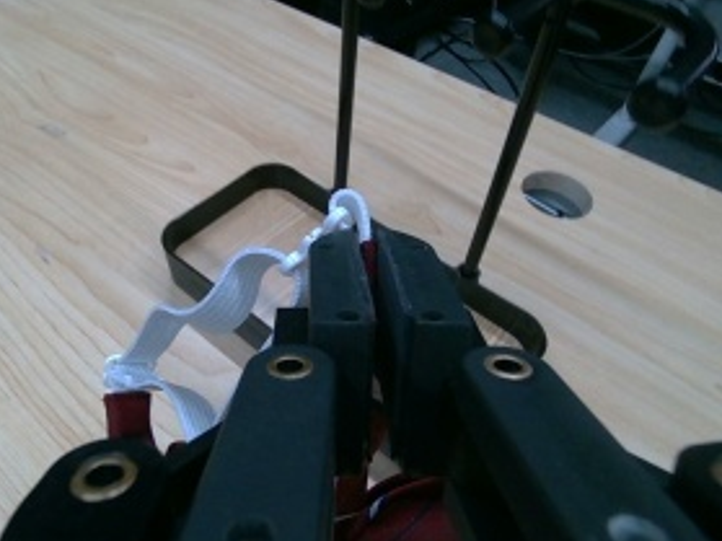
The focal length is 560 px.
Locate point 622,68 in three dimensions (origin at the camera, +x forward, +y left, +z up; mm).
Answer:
(1830, -827, 643)

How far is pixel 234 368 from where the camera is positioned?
28.9cm

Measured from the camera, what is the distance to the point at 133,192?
364 mm

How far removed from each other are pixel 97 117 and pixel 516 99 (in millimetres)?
1477

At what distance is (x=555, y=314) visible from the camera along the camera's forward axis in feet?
1.100

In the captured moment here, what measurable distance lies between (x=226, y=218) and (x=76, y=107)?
0.181m

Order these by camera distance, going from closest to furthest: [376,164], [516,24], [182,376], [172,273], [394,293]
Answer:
[394,293], [516,24], [182,376], [172,273], [376,164]

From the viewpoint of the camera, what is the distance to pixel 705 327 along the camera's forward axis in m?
0.341

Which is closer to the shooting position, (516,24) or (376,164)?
(516,24)

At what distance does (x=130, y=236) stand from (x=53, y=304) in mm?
61

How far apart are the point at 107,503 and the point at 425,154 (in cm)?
39.0

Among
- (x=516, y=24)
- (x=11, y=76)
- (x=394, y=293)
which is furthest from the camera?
(x=11, y=76)

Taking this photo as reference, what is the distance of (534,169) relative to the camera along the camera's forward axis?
42.2 centimetres

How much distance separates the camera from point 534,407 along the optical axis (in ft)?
0.212

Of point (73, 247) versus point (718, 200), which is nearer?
point (73, 247)

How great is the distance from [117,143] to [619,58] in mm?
1821

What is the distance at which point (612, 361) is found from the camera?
0.319m

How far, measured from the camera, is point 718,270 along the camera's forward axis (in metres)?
0.373

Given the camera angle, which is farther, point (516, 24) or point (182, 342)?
point (182, 342)

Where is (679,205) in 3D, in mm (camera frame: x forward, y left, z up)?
(411, -223, 46)

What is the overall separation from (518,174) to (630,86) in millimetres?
1629

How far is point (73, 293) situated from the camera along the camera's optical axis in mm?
307

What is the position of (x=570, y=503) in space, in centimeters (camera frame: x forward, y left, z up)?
(5.2, -1.8, -2.1)
